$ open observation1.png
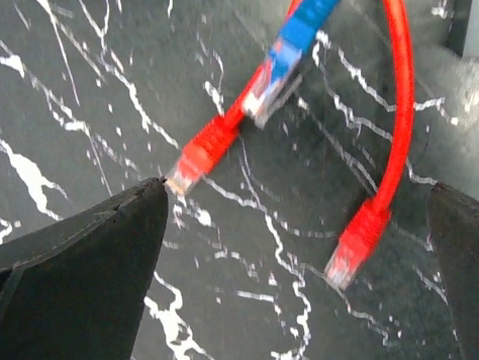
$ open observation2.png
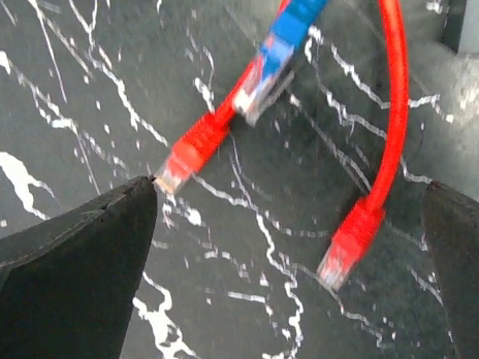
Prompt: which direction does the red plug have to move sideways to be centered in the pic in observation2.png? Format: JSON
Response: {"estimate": "left"}

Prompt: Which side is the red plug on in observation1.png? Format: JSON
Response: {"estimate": "right"}

